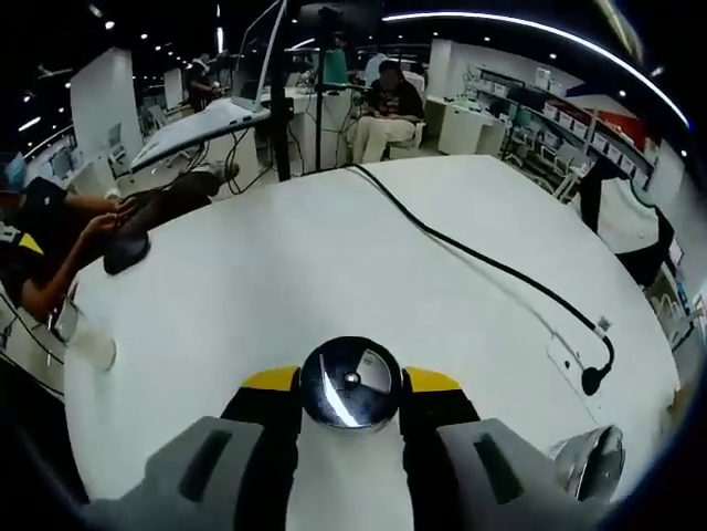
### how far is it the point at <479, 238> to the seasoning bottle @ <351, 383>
30.3 cm

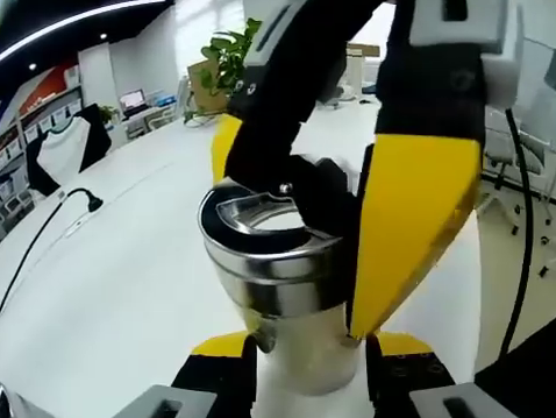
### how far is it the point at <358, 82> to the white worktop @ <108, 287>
107.5 cm

